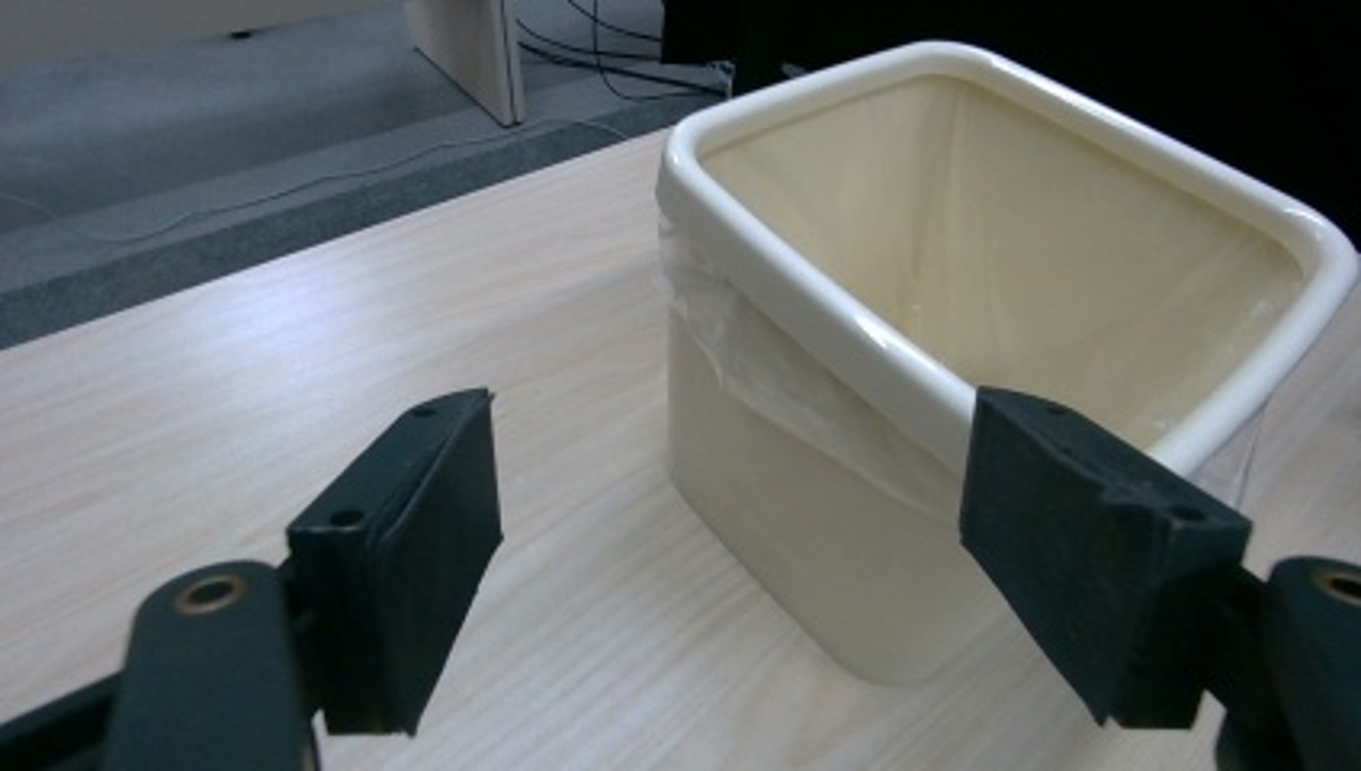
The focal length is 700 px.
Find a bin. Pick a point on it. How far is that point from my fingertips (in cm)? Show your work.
Where the fingertips would meet: pixel (739, 432), depth ~ 11.4 cm
Bin: pixel (942, 232), depth ~ 30.6 cm
Forward = object depth - fingertip depth = 30.6 - 11.4 = 19.2 cm
Right of the fingertips ~ 10.5 cm
Down from the fingertips ~ -7.5 cm
Total distance = sqrt(forward**2 + right**2 + down**2) = sqrt(19.2**2 + 10.5**2 + (-7.5)**2) = 23.1 cm
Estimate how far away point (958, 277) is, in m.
0.309
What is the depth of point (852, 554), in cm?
21.0
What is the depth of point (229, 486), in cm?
28.8
